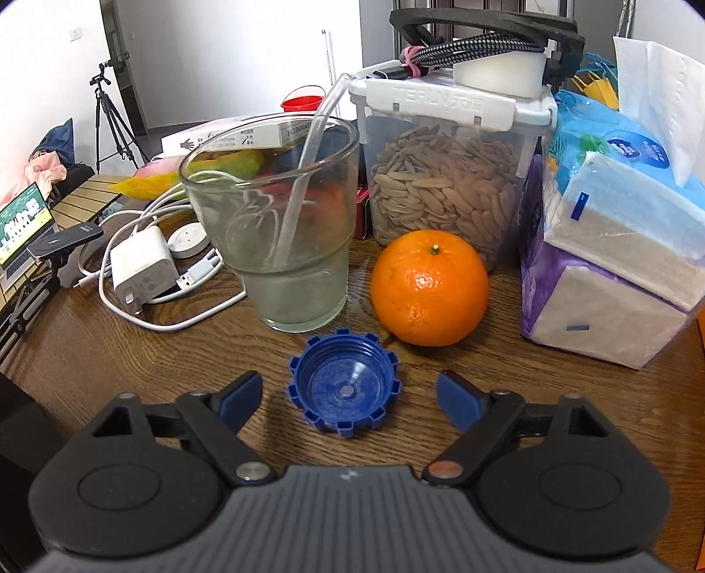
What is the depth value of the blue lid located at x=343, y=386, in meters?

Approximately 0.158 meters.

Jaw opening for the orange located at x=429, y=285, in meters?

Approximately 0.064 meters.

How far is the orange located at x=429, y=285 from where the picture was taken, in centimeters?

Approximately 15.6 centimeters.

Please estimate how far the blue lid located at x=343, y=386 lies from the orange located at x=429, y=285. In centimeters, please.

Approximately 6.5 centimeters.

